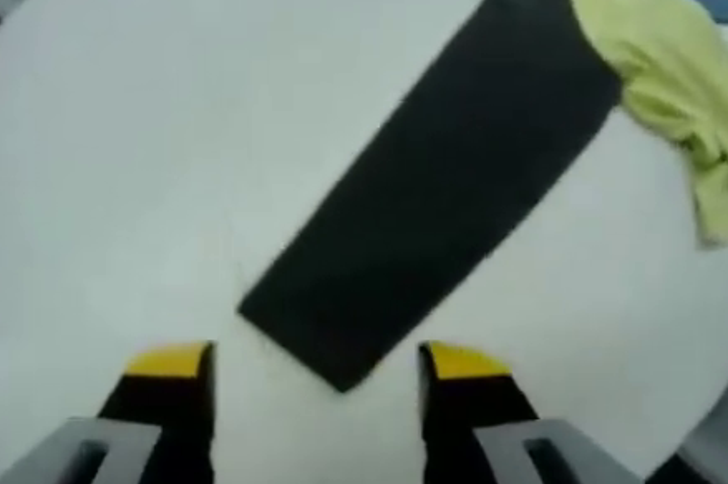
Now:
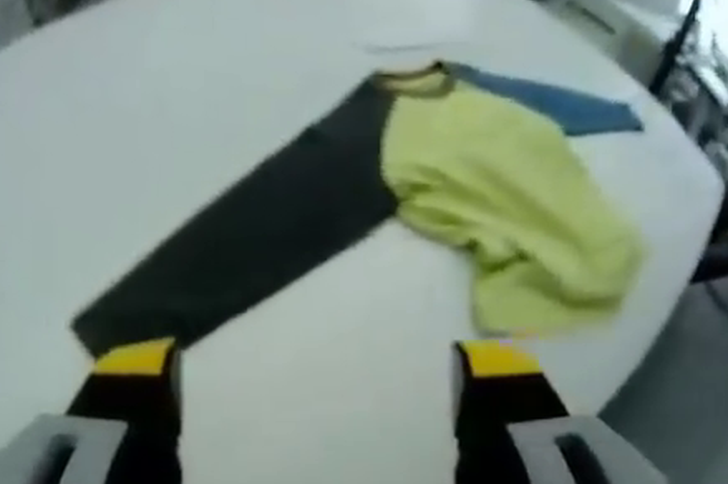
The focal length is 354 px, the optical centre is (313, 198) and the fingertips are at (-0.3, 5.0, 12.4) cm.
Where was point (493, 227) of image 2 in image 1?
[702, 121]
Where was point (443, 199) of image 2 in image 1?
[653, 85]
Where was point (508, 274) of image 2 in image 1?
[717, 175]
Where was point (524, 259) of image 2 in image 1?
[725, 159]
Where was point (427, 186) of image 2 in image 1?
[639, 67]
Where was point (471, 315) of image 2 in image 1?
[695, 222]
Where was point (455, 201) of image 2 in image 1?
[662, 88]
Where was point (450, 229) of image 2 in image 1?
[669, 121]
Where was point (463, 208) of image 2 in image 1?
[671, 96]
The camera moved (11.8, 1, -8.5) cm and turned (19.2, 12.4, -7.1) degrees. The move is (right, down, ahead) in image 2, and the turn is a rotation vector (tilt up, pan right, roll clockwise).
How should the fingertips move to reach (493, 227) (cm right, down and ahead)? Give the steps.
Same point in image 1: (702, 121)
Lens distortion: too large to triangulate
Depth by eye ≈ 30.4 cm
Right of the camera ≈ 17.0 cm
Down from the camera ≈ 2.8 cm
Offset = (right, down, depth) − fingertips = (17.0, 2.8, 30.4) − (-0.3, 5.0, 12.4) = (17.3, -2.2, 18.0) cm
Between the fingers? no
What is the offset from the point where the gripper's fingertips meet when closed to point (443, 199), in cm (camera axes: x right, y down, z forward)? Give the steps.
Same point in image 1: (653, 85)
Lens distortion: too large to triangulate
Depth by eye ≈ 33.1 cm
Right of the camera ≈ 12.7 cm
Down from the camera ≈ 0.1 cm
Offset = (right, down, depth) − fingertips = (12.7, 0.1, 33.1) − (-0.3, 5.0, 12.4) = (13.0, -4.9, 20.7) cm
Between the fingers? no
